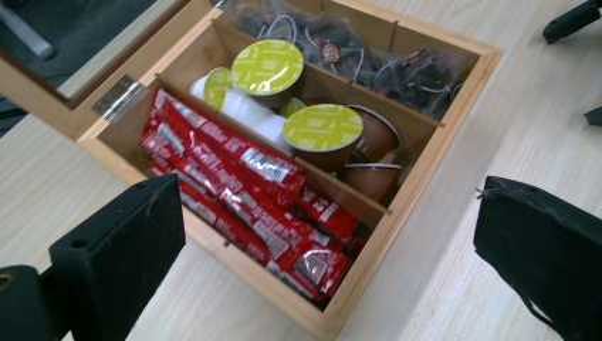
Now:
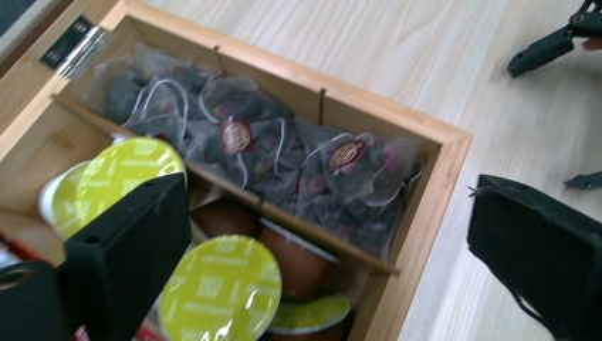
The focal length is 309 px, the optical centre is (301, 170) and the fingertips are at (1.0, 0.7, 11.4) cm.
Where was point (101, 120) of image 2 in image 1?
[244, 34]
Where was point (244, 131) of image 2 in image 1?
[336, 51]
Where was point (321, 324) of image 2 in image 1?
[384, 164]
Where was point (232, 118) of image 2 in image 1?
[328, 41]
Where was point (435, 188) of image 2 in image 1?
[473, 79]
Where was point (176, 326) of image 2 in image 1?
[295, 137]
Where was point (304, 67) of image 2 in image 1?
[384, 8]
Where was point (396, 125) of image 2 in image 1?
[448, 43]
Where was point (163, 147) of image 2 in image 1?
[289, 44]
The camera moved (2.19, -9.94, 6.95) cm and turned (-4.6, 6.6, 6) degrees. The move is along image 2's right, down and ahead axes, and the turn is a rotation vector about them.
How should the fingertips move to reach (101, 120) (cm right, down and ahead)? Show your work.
In image 1: (244, 34)
Lens distortion: small
Corrected for the turn = (244, 34) rotated by (4.6, -6.6, -6) degrees = (187, 8)
Disparity in y = 8 − 120 = -112 px
Pixels from centre = 8 − 170 = -162 px
Depth = (focal length × move down − pixels from centre × move ahead) ÷ disparity = (309 × (-9.94) − (-162) × 6.95) ÷ (-112) = (-3071.46 − (-1125.9)) ÷ (-112) = -1945.56 ÷ (-112) = 17.4 cm
Right of the camera = (x − centre x) × depth ÷ focal length = (101 − 301) × 17.4 ÷ 309 = -11.3 cm
Down from the camera = (y − centre y) × depth ÷ focal length = (120 − 170) × 17.4 ÷ 309 = -2.8 cm
Offset = (right, down, depth) − fingertips = (-11.3, -2.8, 17.4) − (1.0, 0.7, 11.4) = (-12.3, -3.5, 6.0) cm
Between the fingers? no
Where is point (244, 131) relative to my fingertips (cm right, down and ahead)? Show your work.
In image 1: (336, 51)
Lens distortion: small
Corrected for the turn = (336, 51) rotated by (4.6, -6.6, -6) degrees = (287, 21)
Disparity in y = 21 − 131 = -110 px
Pixels from centre = 21 − 170 = -149 px
Depth = (focal length × move down − pixels from centre × move ahead) ÷ disparity = (309 × (-9.94) − (-149) × 6.95) ÷ (-110) = (-3071.46 − (-1035.55)) ÷ (-110) = -2035.91 ÷ (-110) = 18.5 cm
Right of the camera = (x − centre x) × depth ÷ focal length = (244 − 301) × 18.5 ÷ 309 = -3.4 cm
Down from the camera = (y − centre y) × depth ÷ focal length = (131 − 170) × 18.5 ÷ 309 = -2.3 cm
Offset = (right, down, depth) − fingertips = (-3.4, -2.3, 18.5) − (1.0, 0.7, 11.4) = (-4.4, -3.0, 7.1) cm
Between the fingers? no
